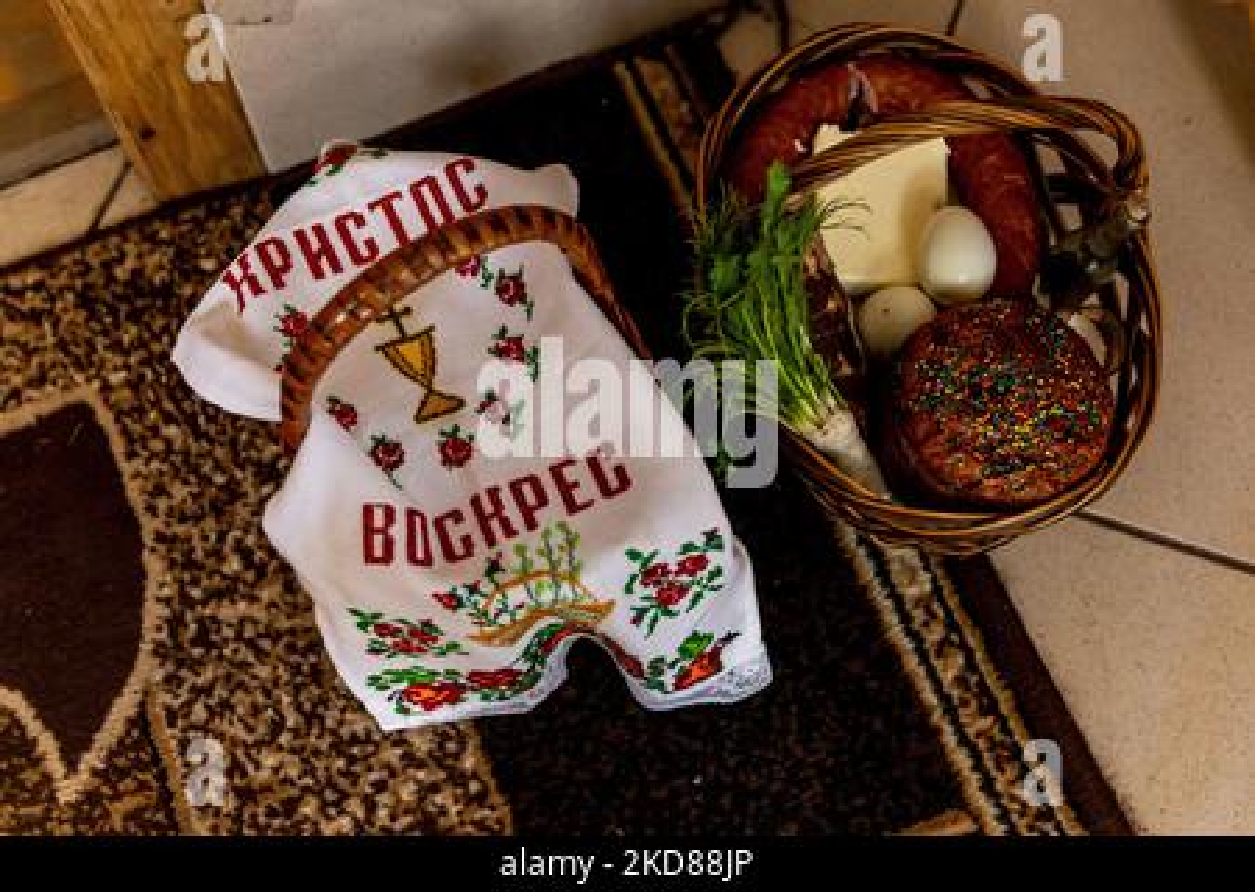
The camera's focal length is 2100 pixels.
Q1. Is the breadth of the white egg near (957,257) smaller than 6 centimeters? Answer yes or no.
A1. Yes

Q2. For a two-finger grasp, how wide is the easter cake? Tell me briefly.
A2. Around 12.3 centimeters across.

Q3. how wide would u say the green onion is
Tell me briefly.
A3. Probably around 7.1 centimeters.

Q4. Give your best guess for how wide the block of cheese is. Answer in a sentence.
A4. That'd be about 6.4 centimeters.

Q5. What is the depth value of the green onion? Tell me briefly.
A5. Roughly 114.1 centimeters.

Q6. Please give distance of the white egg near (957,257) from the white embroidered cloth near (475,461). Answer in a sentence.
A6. They're about 29.9 centimeters apart.

